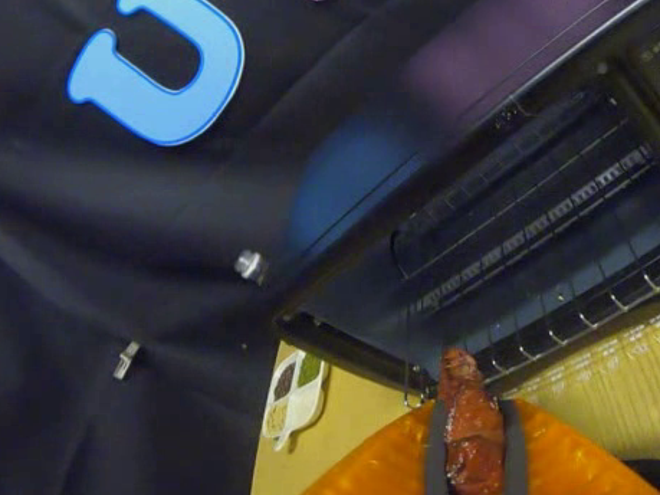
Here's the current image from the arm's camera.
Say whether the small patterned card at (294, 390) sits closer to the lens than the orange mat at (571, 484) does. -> no
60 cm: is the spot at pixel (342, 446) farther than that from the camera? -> no
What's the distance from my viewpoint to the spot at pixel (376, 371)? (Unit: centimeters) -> It's roughly 33.7 cm from the lens.
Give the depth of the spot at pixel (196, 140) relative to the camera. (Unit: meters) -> About 0.805 m from the camera.
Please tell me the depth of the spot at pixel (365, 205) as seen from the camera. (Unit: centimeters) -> Its depth is about 23.8 cm.
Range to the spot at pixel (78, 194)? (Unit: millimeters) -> About 879 mm from the camera.
